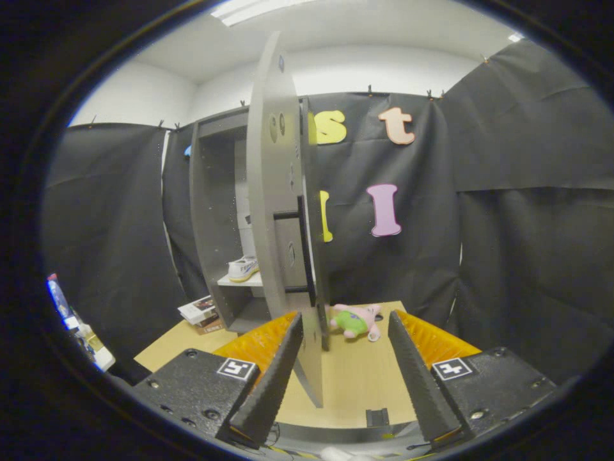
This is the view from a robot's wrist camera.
| the point at column 419, row 212 camera range | 1.025 meters |
| the point at column 444, row 140-the point at column 498, row 353 closer to camera | the point at column 498, row 353 |
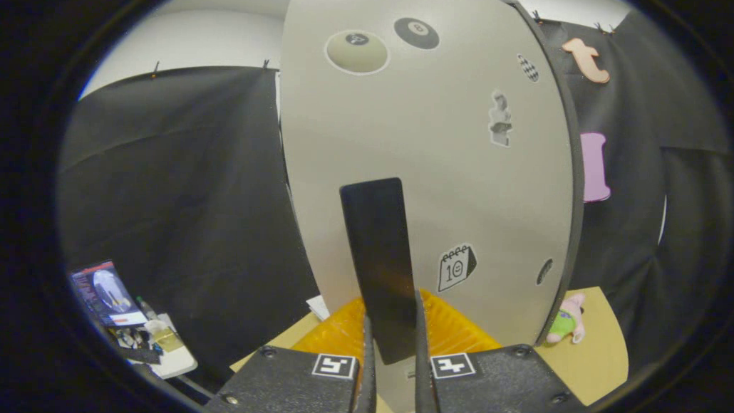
| the point at column 447, row 327 camera range | 0.093 meters |
| the point at column 269, row 122-the point at column 572, row 255 closer to camera | the point at column 572, row 255 |
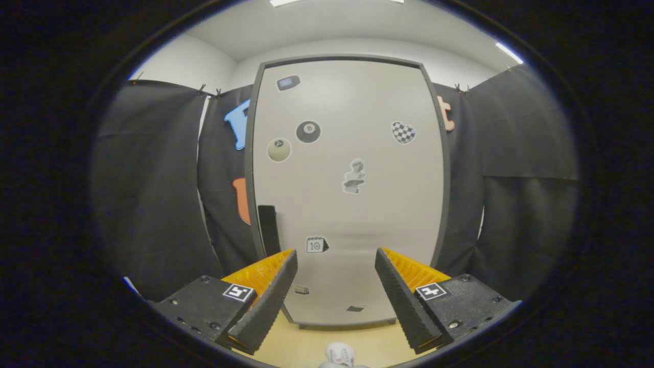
| the point at column 347, row 104 camera range | 0.268 meters |
